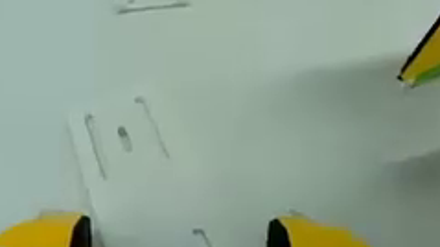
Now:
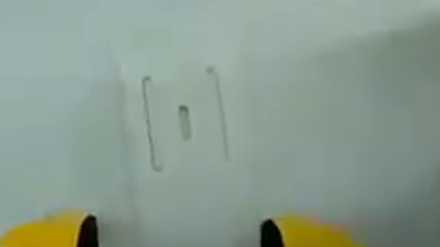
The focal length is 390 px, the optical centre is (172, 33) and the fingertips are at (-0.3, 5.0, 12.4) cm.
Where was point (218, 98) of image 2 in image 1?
[150, 121]
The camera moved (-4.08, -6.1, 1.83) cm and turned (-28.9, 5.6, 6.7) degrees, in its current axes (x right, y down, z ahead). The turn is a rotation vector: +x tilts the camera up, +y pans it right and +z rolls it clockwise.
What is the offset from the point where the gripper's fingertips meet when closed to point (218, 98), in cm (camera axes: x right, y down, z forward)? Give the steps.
Same point in image 1: (150, 121)
Lens distortion: small
Without the rotation = (150, 121) rotated by (28.9, -5.6, -6.7) degrees = (109, -76)
Shift in y = -76 - 98 = -174 px
Pixels from centre = -76 - 33 = -109 px
Depth = (focal length × move down - pixels from centre × move ahead) / shift = (390 × (-6.1) - (-109) × 1.83) / (-174) = (-2379 - (-199.47)) / (-174) = -2179.53 / (-174) = 12.5 cm
Right of the camera = (x - centre x) × depth / focal length = (218 - 172) × 12.5 / 390 = 1.5 cm
Down from the camera = (y - centre y) × depth / focal length = (98 - 33) × 12.5 / 390 = 2.1 cm
Offset = (right, down, depth) - fingertips = (1.5, 2.1, 12.5) - (-0.3, 5.0, 12.4) = (1.8, -2.9, 0.1) cm
Would the fingertips close on that exact spot? no
